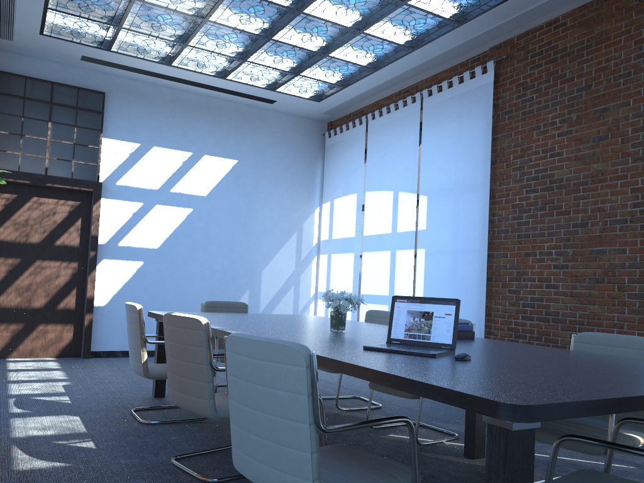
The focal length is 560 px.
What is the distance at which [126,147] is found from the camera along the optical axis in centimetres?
799

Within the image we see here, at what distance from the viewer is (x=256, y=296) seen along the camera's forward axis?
8.96 meters

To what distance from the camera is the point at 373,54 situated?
684cm

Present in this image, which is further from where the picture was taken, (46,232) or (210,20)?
(46,232)

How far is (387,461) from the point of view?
91.2 inches

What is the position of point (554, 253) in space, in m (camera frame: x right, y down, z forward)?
(2.30, -0.10, 5.52)

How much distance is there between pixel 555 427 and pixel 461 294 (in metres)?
3.45

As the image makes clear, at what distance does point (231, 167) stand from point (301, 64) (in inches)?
86.6

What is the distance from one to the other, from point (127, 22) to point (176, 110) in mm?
2091

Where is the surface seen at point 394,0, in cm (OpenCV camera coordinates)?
(72, -262, 557)

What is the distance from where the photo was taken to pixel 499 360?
266 centimetres

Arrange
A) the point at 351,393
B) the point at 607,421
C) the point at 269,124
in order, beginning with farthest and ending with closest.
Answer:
the point at 269,124 > the point at 351,393 > the point at 607,421

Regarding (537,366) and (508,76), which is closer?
(537,366)

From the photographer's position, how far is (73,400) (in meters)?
5.00

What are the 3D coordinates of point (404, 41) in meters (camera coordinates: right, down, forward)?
(0.96, -2.57, 6.44)

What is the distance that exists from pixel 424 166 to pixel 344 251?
2.14 metres

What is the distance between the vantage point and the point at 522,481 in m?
1.66

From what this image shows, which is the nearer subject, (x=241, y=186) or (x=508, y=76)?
(x=508, y=76)

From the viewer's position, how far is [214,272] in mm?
8612

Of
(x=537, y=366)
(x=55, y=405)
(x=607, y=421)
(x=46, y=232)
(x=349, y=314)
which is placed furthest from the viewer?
(x=349, y=314)

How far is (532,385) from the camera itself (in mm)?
1927

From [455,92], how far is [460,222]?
1624 millimetres

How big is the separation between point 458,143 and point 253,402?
5.40 meters
